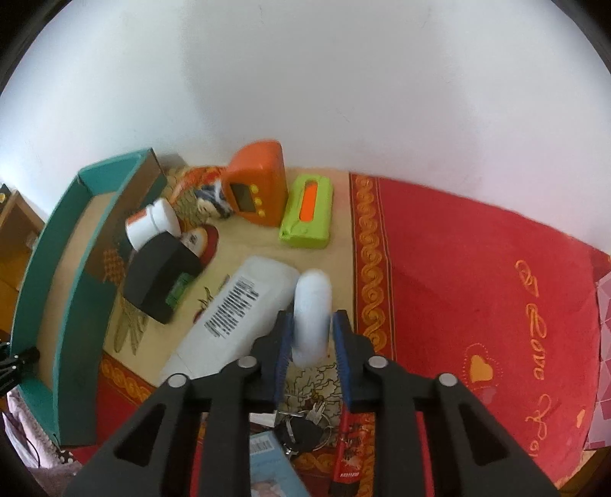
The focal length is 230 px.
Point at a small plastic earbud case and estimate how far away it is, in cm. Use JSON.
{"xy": [311, 317], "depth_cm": 11.5}
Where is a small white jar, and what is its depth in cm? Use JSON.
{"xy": [151, 226], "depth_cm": 16.6}
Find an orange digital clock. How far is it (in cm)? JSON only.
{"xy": [258, 184], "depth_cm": 16.1}
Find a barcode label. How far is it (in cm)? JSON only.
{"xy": [233, 317], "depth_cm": 13.8}
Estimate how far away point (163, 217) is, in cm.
17.0
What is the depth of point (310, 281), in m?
0.126
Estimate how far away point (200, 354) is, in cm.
12.7
